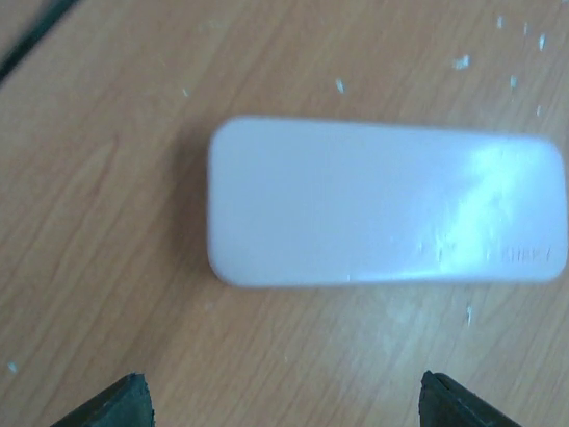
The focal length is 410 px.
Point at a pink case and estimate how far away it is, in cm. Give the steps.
Position in the image: (318, 202)
Endpoints: (388, 125), (388, 281)
Apparent size = 281 - 125 = 156 px
True size ≈ 6.6 cm
Distance = focal length * true size / apparent size = 410 * 6.6 / 156 = 17.3 cm
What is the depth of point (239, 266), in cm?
15.9
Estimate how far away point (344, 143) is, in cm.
16.8
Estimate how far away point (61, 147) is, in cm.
17.9
